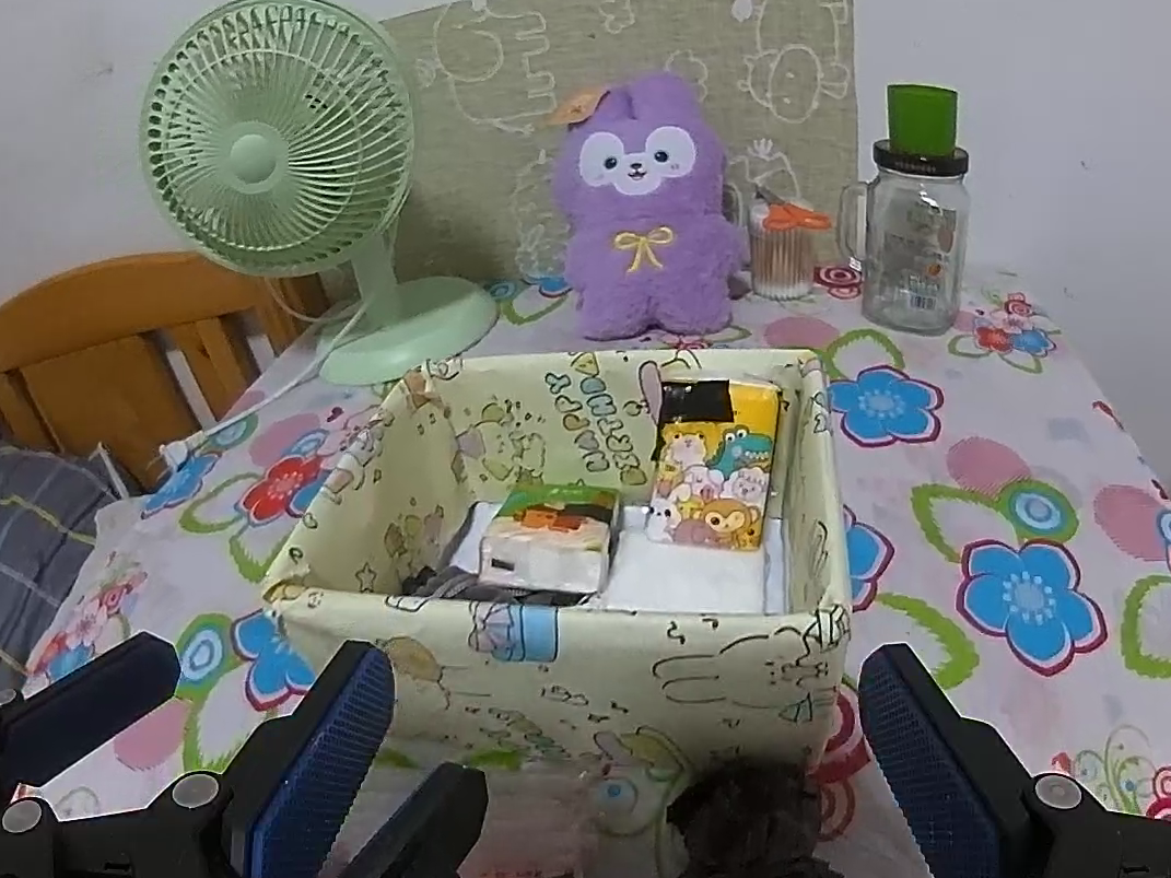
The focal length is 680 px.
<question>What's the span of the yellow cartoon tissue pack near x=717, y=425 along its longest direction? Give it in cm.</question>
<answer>7.3 cm</answer>
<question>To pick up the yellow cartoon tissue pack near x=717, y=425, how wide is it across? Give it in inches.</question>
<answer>2.0 in</answer>
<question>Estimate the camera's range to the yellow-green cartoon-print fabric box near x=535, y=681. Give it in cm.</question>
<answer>20.5 cm</answer>
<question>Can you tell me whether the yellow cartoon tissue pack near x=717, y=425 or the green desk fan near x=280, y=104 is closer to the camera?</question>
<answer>the yellow cartoon tissue pack</answer>
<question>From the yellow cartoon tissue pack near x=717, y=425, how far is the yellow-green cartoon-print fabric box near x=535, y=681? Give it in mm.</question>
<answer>132 mm</answer>
